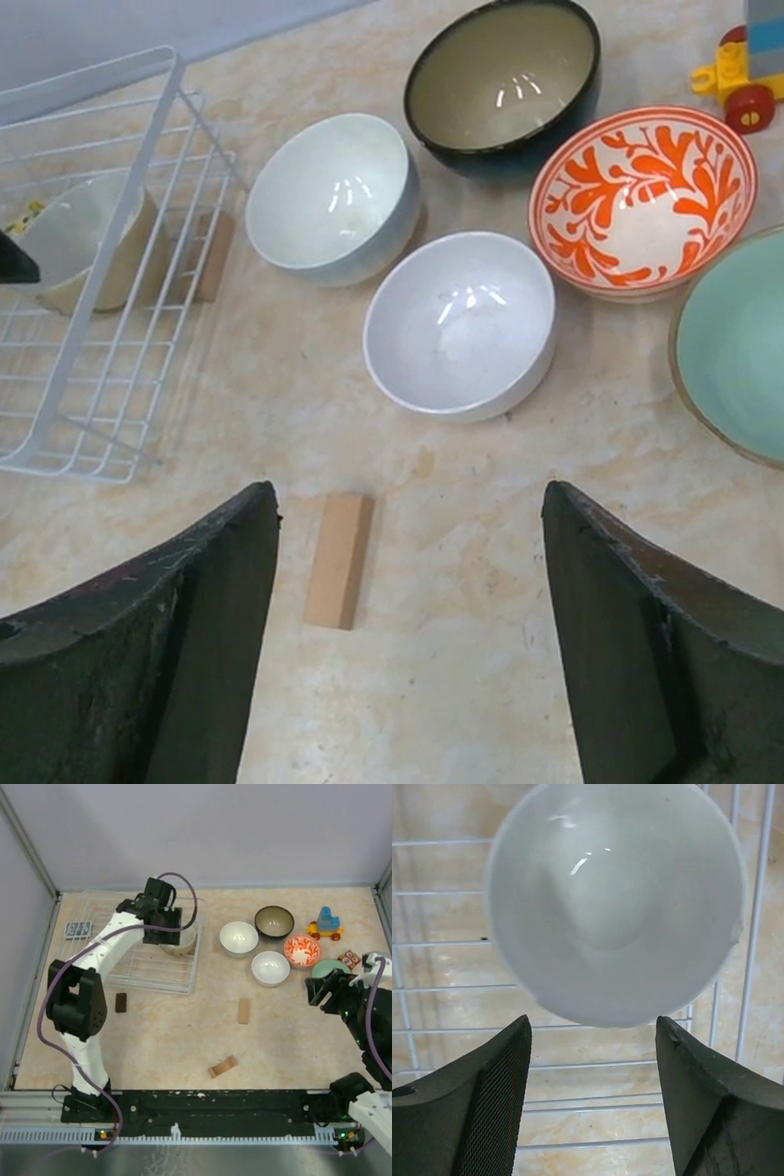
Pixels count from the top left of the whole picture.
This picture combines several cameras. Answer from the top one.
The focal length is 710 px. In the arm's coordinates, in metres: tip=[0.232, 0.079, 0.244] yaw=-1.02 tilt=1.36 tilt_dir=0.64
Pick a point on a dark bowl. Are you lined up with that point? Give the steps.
Dark bowl: pixel (500, 82)
Where the gripper would land if lowered vertically: (607, 642)
Error right in the picture ≈ -0.020 m
Error up in the picture ≈ 0.346 m
Picture right, in the arm's axes = (cos(yaw), sin(yaw)) = (cos(-1.02), sin(-1.02)) = (0.523, -0.852)
Picture up, in the arm's axes = (-sin(yaw), cos(yaw)) = (0.852, 0.523)
Move = error right * picture right + error up * picture up = -0.020 * (0.523, -0.852) + 0.346 * (0.852, 0.523) = (0.284, 0.198) m
Target = tip + move = (0.232, 0.079) + (0.284, 0.198) = (0.516, 0.277) m
Length of the move = sqrt(0.284^2 + 0.198^2) = 0.346 m
Lined up (within 0.02 m)? 0.346 >= 0.02, so no
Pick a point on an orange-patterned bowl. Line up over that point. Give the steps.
Orange-patterned bowl: pixel (643, 196)
Where the gripper would land if lowered vertically: (607, 642)
Error right in the picture ≈ 0.054 m
Error up in the picture ≈ 0.238 m
Picture right, in the arm's axes = (cos(yaw), sin(yaw)) = (cos(-1.02), sin(-1.02)) = (0.523, -0.852)
Picture up, in the arm's axes = (-sin(yaw), cos(yaw)) = (0.852, 0.523)
Move = error right * picture right + error up * picture up = 0.054 * (0.523, -0.852) + 0.238 * (0.852, 0.523) = (0.231, 0.078) m
Target = tip + move = (0.232, 0.079) + (0.231, 0.078) = (0.463, 0.157) m
Length of the move = sqrt(0.231^2 + 0.078^2) = 0.244 m
Lined up before moving (within 0.02 m)? 0.244 >= 0.02, so no
